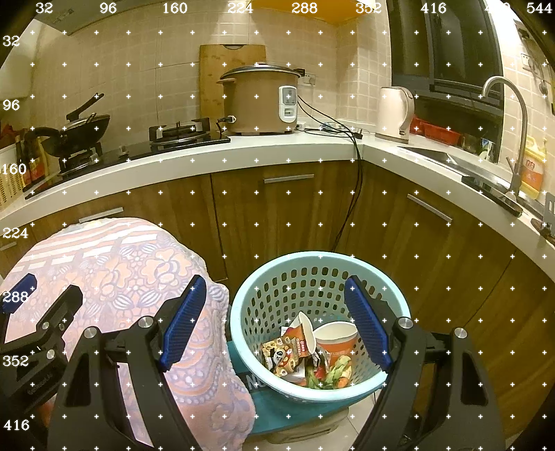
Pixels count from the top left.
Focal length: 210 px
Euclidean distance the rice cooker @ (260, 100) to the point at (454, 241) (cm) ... 65.2
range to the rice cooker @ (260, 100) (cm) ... 57.2
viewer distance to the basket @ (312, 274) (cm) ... 40.9
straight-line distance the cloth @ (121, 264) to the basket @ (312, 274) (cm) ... 34.8
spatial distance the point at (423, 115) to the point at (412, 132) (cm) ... 12.9
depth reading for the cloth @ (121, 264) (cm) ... 27.0
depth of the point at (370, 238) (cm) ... 65.2
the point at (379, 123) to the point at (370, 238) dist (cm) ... 52.3
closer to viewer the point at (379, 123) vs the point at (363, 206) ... point at (363, 206)
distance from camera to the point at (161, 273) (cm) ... 27.3
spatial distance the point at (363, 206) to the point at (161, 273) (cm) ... 60.5
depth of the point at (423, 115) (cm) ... 82.6
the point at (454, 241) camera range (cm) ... 35.8
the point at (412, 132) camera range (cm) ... 87.2
